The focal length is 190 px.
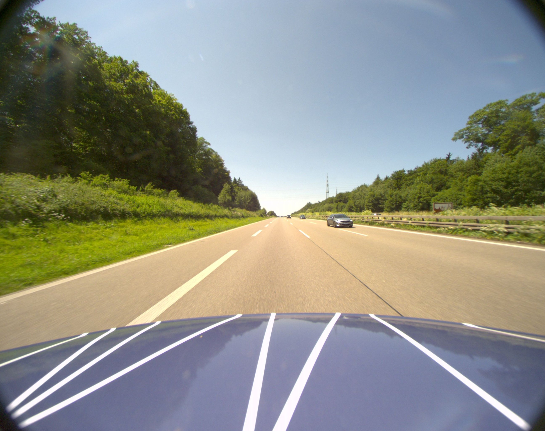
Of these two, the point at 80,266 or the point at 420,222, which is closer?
the point at 80,266

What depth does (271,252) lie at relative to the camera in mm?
8556

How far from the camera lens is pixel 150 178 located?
37.1 metres

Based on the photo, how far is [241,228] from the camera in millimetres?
25175

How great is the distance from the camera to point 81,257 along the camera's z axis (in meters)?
8.14

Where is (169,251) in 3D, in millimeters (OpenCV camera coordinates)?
(-5330, 1716, 9797)

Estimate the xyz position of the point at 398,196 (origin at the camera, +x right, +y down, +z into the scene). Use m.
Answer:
(42.53, -7.10, 65.29)

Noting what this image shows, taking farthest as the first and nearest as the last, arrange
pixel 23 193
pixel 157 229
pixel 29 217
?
pixel 157 229, pixel 23 193, pixel 29 217

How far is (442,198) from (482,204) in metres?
10.1

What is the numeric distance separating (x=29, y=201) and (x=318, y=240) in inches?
598

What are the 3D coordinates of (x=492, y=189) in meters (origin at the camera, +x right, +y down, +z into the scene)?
(41.73, -5.27, 36.39)

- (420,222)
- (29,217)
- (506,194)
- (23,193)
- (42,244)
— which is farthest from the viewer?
(506,194)

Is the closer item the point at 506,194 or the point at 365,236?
the point at 365,236

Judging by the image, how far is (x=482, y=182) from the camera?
38.2 m

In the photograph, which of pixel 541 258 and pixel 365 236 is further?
pixel 365 236

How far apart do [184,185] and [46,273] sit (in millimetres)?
42222

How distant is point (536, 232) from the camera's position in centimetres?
772

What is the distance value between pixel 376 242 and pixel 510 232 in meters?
5.49

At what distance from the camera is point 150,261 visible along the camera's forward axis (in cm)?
764

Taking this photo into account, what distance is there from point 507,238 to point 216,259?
13.2 m

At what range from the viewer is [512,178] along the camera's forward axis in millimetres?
33626

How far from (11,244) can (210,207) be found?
2976 cm

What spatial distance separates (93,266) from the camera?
6742 millimetres
